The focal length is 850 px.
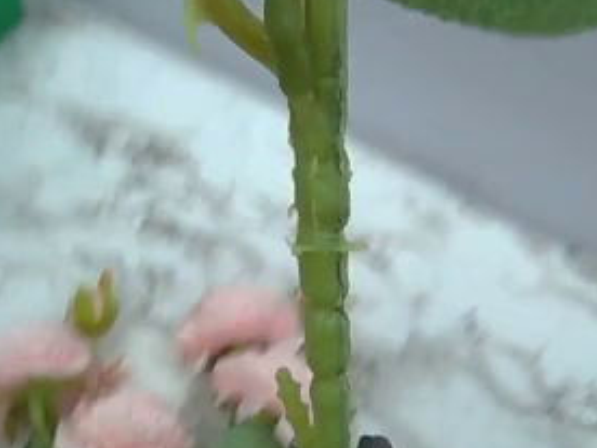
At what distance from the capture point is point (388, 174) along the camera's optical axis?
1.993 ft

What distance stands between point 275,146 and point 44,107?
15.5 cm

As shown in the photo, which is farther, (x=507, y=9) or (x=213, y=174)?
(x=213, y=174)

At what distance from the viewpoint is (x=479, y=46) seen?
1.640 feet

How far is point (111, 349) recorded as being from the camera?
51.6 centimetres

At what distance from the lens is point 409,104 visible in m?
0.57

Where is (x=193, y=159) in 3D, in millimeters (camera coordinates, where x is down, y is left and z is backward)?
(-42, 69, -592)

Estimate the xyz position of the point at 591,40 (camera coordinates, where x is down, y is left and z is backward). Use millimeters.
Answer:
(-98, -157, -457)

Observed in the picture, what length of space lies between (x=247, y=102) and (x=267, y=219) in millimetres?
95

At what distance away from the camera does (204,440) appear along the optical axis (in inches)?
19.39

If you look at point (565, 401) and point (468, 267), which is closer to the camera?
point (565, 401)

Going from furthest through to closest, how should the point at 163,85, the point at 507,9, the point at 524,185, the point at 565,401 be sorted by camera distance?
the point at 163,85 → the point at 524,185 → the point at 565,401 → the point at 507,9

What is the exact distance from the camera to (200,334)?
1.591ft

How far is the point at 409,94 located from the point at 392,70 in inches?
0.78

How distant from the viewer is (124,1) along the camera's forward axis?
619 millimetres

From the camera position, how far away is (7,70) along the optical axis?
0.61 metres

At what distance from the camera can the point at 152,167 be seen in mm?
585

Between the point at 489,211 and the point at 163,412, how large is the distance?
27.9 centimetres

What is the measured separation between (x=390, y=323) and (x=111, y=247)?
183 millimetres

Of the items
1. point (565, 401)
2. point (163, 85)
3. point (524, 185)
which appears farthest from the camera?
point (163, 85)

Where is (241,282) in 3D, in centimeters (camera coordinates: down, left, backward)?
(3.8, 3.6, -55.0)

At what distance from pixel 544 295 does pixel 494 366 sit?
6.8 centimetres
